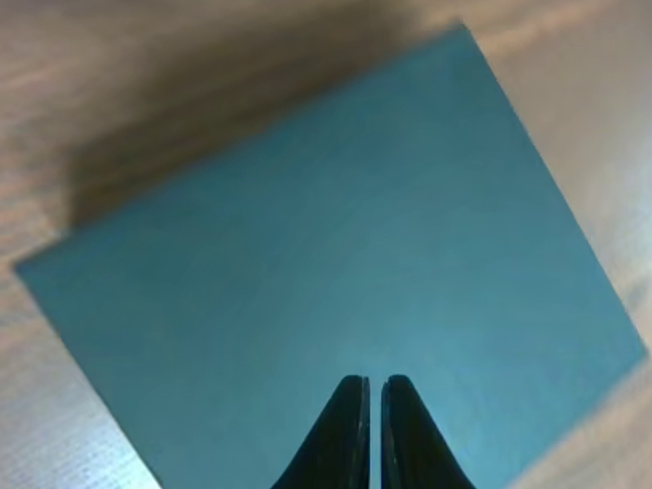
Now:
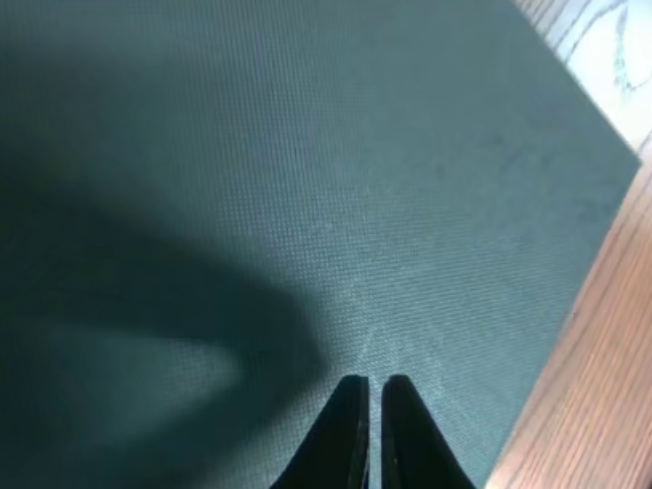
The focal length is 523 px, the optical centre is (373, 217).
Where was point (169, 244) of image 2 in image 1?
hidden
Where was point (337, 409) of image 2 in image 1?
on the gripper
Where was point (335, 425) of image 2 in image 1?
on the gripper
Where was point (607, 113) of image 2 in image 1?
out of view
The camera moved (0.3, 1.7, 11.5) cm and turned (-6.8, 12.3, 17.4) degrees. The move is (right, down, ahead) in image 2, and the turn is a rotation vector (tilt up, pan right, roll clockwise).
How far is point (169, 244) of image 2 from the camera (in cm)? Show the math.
In image 1: hidden, so can't triangulate
Estimated depth: about 17.1 cm
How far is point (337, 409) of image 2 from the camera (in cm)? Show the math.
In image 1: it moves with the camera, so can't triangulate
Estimated depth: about 7.8 cm
